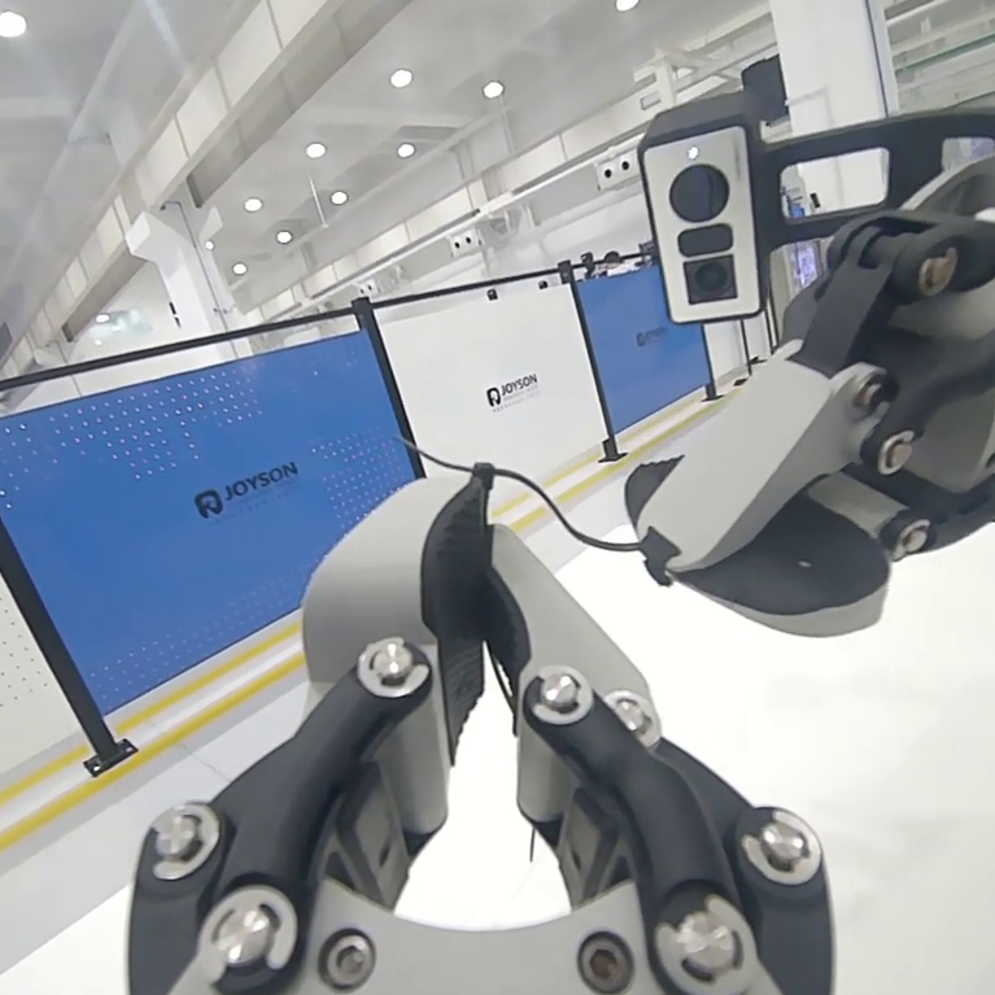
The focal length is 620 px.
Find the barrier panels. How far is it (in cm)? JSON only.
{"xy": [184, 542], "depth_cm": 210.0}
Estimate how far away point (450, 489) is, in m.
0.117
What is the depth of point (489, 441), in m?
3.076
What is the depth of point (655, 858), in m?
0.065
